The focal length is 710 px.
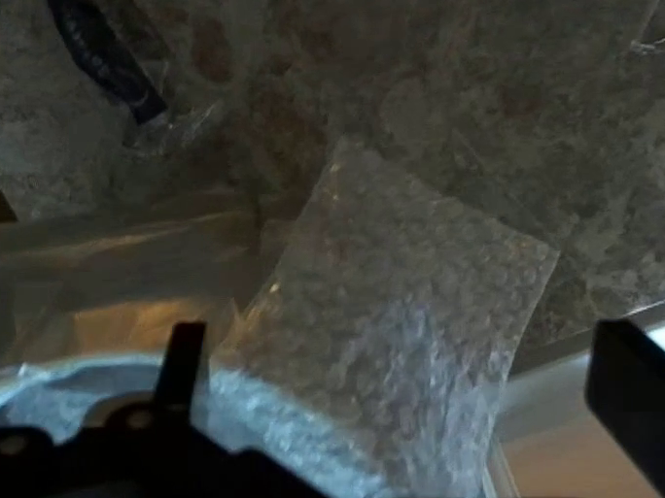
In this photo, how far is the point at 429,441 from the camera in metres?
0.278

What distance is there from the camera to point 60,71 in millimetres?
468

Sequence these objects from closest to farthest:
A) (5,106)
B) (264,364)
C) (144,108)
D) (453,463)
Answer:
(264,364), (453,463), (144,108), (5,106)

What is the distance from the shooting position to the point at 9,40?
0.460m

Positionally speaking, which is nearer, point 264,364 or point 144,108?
point 264,364

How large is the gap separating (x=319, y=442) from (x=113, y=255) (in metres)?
0.111

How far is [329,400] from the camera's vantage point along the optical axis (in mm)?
255

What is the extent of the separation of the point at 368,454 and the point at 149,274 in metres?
0.105

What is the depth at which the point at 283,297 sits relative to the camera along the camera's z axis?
26.7cm

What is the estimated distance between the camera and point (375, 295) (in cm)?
29.5

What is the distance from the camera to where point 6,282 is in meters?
0.267

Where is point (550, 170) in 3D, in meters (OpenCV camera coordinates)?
(0.148, -0.054, 0.501)

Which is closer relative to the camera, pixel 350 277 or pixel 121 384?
pixel 121 384

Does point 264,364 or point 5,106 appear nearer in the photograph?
point 264,364

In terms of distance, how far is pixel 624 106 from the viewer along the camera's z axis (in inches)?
19.13

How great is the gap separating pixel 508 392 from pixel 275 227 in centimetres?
35.6

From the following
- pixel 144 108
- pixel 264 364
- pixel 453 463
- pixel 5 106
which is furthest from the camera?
pixel 5 106

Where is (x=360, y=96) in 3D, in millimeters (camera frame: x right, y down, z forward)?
(18, -103, 485)

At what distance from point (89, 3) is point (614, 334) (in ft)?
1.224

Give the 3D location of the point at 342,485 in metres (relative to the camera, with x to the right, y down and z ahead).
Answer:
(0.003, 0.087, 0.263)

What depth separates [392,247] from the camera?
1.052 ft

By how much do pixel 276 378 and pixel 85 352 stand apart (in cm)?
6.7

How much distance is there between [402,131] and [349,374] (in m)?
0.265
